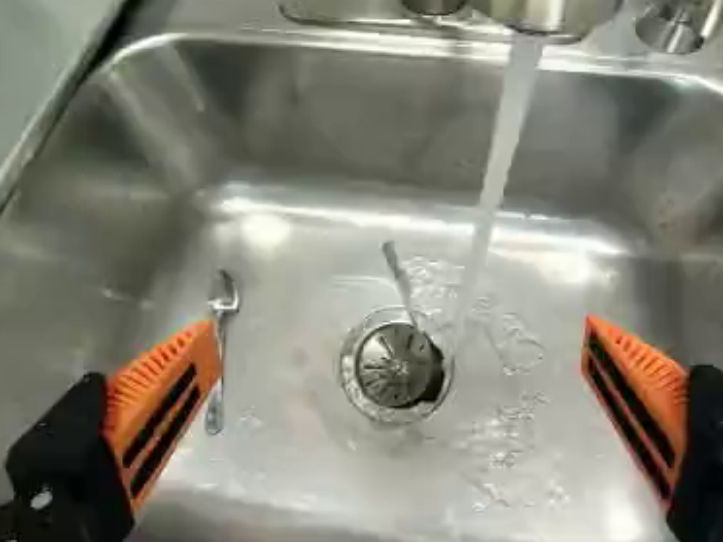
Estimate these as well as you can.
A gripper closing on the drain at pixel 393,373 needs an opening of about 110 millimeters.
